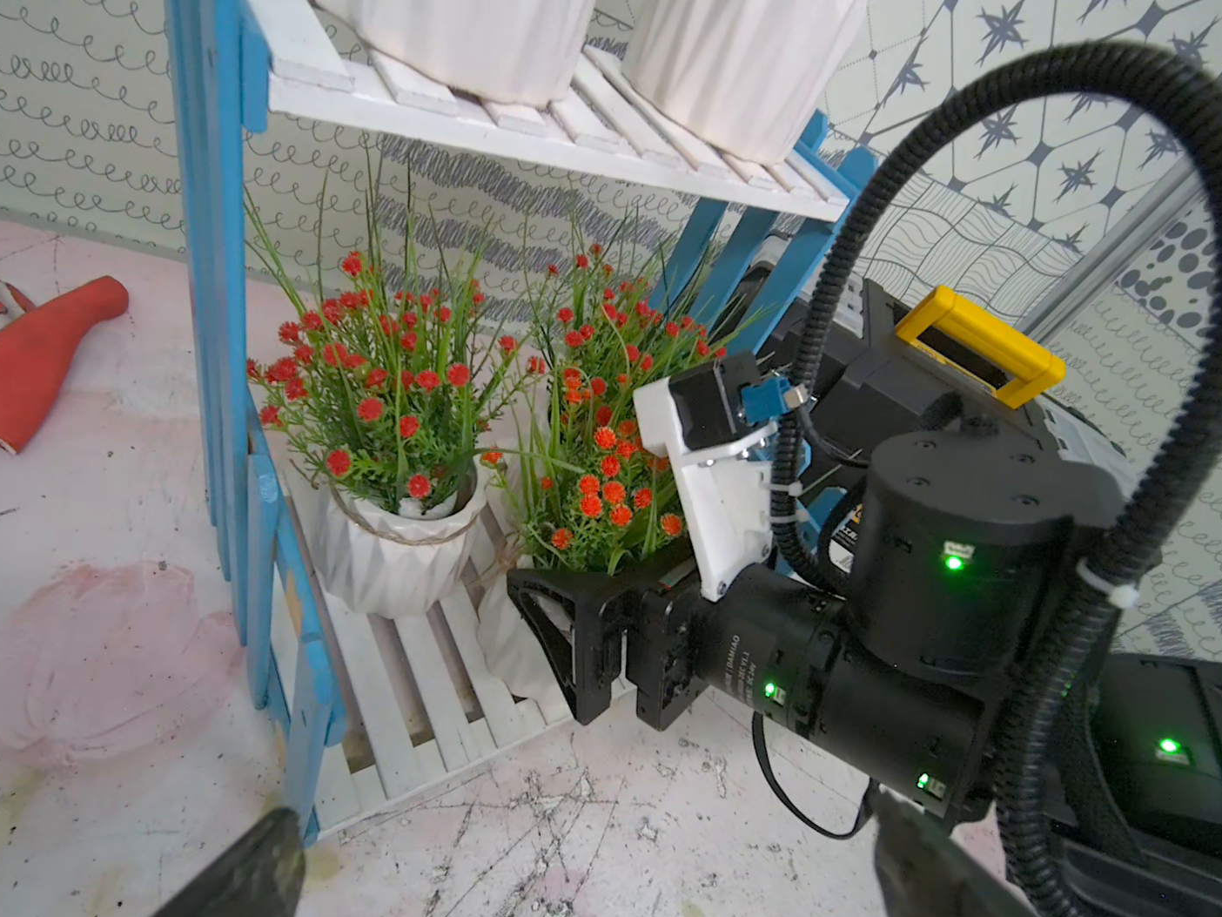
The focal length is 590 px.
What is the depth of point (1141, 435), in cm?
66.4
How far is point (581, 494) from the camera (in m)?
0.271
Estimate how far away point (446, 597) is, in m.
0.373
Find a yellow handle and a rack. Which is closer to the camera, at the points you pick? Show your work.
Yellow handle: pixel (1033, 367), depth ≈ 47.2 cm
Rack: pixel (256, 59), depth ≈ 14.2 cm
Comparison: 14.2 < 47.2
Answer: rack
